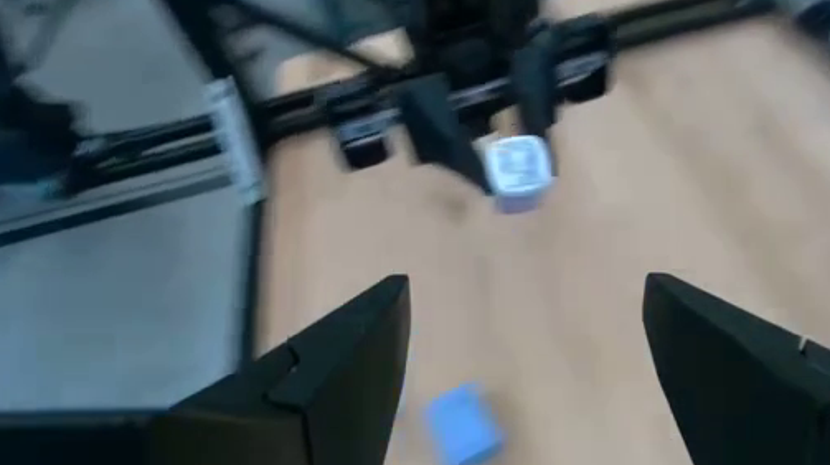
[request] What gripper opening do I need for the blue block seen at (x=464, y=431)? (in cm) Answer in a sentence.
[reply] The true width of the blue block seen at (x=464, y=431) is 4.9 centimeters.
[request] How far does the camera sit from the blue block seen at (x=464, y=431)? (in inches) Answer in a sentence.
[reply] The estimated depth of the blue block seen at (x=464, y=431) from the camera is 16.5 inches.
